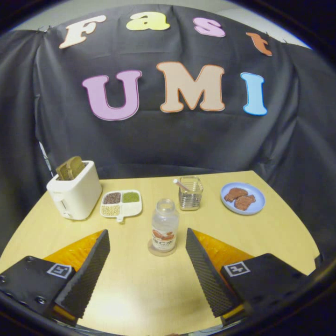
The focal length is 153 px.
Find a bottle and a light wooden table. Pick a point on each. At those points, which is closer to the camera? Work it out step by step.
Bottle: at (164, 226), depth ≈ 29.9 cm
Light wooden table: at (268, 233), depth ≈ 36.8 cm
Compare the depths: 29.9 < 36.8
Closer to the camera: bottle
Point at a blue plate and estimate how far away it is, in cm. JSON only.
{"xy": [242, 197], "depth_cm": 52.9}
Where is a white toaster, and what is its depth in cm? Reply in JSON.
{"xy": [75, 192], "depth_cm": 42.4}
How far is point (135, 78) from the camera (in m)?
0.581
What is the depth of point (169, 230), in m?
0.304
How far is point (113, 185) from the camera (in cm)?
68.6
